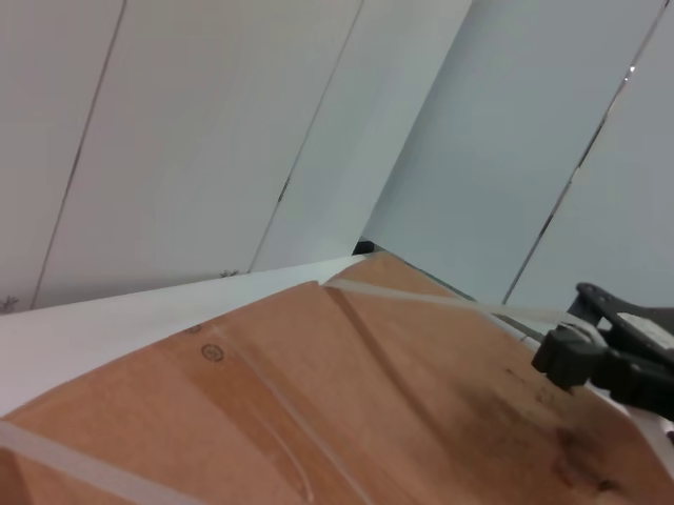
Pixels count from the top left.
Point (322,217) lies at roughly 3.9 feet from the camera.
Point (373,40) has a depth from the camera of 3.3 feet.
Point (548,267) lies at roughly 4.1 feet from the camera.
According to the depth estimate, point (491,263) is 4.2 feet from the camera.
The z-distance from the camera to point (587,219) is 3.9 feet.
